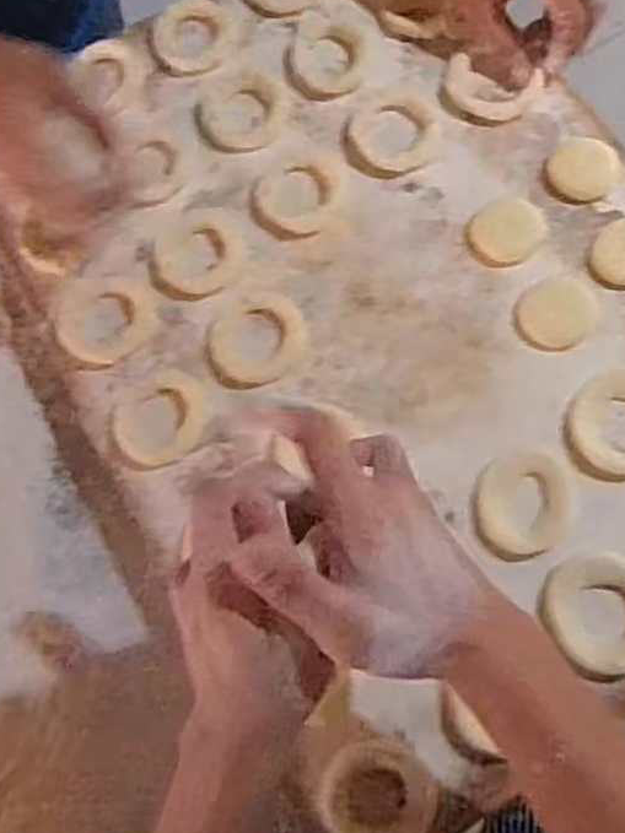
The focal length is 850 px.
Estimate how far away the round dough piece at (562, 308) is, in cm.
56.7
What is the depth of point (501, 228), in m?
0.592
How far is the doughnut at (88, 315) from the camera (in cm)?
59.1
